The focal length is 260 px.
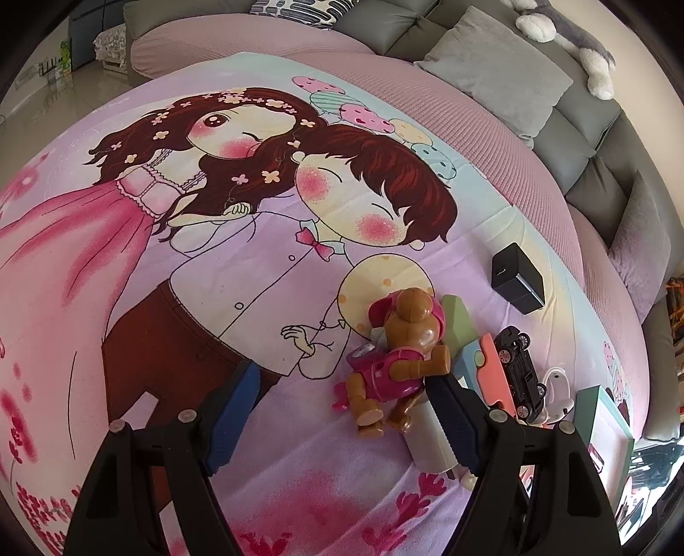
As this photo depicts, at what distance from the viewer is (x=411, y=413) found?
116 mm

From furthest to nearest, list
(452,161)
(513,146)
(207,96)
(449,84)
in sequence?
(449,84), (513,146), (452,161), (207,96)

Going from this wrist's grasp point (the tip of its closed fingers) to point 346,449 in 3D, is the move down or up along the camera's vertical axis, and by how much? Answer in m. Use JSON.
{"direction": "down", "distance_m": 0.042}

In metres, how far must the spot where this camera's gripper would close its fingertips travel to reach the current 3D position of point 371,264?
0.07

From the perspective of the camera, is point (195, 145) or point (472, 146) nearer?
point (195, 145)

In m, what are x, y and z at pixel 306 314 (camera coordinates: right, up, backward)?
(-0.018, -0.011, -0.139)

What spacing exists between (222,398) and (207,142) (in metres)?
0.18

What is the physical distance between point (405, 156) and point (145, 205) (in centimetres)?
22.6

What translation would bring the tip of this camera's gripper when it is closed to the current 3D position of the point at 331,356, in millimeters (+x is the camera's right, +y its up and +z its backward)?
(-5, 3, -4)

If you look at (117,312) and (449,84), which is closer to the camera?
(117,312)

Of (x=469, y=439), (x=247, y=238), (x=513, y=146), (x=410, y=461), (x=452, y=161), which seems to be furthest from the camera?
(x=513, y=146)

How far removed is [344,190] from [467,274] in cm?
11.3

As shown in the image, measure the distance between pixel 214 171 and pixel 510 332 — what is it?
0.24 meters

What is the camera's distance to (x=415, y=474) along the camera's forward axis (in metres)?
0.12

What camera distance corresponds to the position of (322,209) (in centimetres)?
16.9

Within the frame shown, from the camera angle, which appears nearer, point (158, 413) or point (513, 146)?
point (158, 413)

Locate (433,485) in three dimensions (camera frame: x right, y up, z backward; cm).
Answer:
(5.5, -11.3, -11.9)

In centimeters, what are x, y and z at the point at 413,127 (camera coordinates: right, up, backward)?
(9.1, 20.8, -27.0)

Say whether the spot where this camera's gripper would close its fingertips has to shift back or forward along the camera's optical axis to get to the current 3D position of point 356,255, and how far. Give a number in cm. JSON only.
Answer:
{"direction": "forward", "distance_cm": 3.5}

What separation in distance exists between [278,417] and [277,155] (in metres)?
0.17

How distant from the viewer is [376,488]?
0.11 meters

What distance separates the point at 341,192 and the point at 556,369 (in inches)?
9.30

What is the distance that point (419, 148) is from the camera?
0.801 ft

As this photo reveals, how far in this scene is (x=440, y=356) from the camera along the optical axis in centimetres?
10.1

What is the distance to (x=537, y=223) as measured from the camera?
321mm

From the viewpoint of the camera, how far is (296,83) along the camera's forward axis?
0.23m

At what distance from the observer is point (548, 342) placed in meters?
0.20
